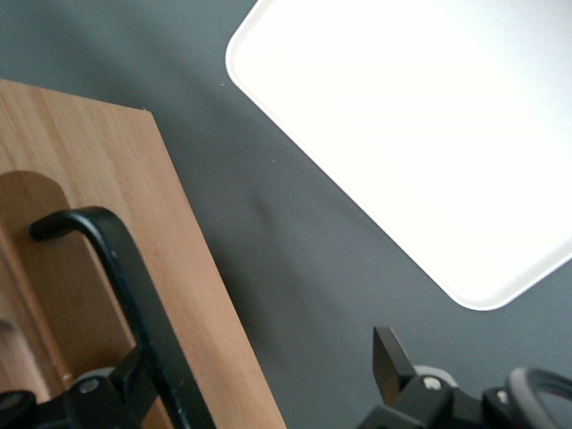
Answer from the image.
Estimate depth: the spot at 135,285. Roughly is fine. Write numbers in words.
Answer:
Five inches.
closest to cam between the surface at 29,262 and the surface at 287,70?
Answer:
The surface at 29,262.
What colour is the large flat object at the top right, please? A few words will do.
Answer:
White
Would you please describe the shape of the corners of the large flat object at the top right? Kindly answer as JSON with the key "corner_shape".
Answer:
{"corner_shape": "rounded"}
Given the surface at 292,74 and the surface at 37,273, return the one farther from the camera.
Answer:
The surface at 292,74.
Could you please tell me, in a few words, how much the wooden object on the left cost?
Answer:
Can't tell from the photo.
